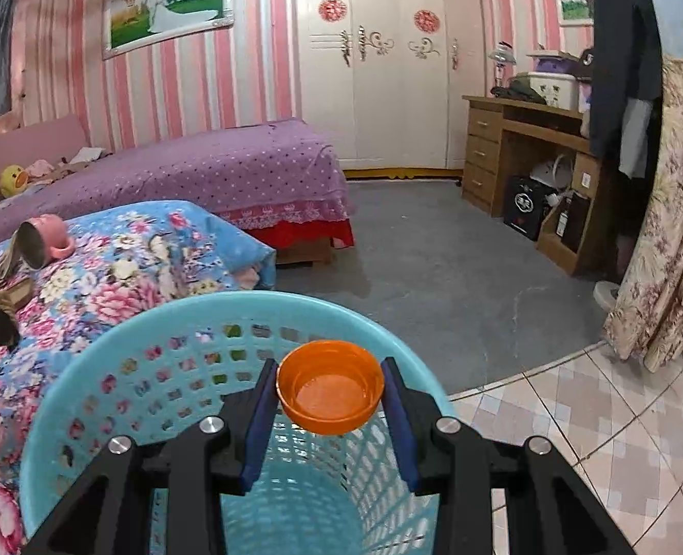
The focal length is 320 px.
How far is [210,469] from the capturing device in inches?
2.31

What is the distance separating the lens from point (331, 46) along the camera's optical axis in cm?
186.8

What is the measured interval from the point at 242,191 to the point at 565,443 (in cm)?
119.3

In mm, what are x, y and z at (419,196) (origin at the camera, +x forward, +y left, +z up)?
(2108, -542, 563)

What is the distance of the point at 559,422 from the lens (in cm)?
60.4

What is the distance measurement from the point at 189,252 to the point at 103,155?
2950 millimetres

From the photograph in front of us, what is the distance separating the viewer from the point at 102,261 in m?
0.288

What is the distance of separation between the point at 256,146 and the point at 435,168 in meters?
1.894

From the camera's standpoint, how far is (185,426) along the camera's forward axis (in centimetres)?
24.3

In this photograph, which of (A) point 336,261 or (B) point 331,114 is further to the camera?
(B) point 331,114

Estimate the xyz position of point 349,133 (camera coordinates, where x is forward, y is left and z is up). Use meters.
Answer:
(2.248, -0.072, 1.099)

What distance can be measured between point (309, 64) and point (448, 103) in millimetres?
1150

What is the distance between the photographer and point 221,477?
0.059 m

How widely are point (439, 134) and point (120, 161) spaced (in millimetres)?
2335

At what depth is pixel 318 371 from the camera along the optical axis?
11.8 cm

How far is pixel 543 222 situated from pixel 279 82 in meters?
2.418

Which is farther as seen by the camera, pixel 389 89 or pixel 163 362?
pixel 389 89

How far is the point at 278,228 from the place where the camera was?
1.068m

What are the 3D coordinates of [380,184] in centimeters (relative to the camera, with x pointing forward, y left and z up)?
(235.0, -30.5, 71.3)

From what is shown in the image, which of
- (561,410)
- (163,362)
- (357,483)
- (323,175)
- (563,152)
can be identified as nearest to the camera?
(163,362)

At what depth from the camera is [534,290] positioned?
1102mm

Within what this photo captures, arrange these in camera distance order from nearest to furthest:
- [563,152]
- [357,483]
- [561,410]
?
[357,483] < [561,410] < [563,152]

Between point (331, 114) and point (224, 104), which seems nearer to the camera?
point (331, 114)
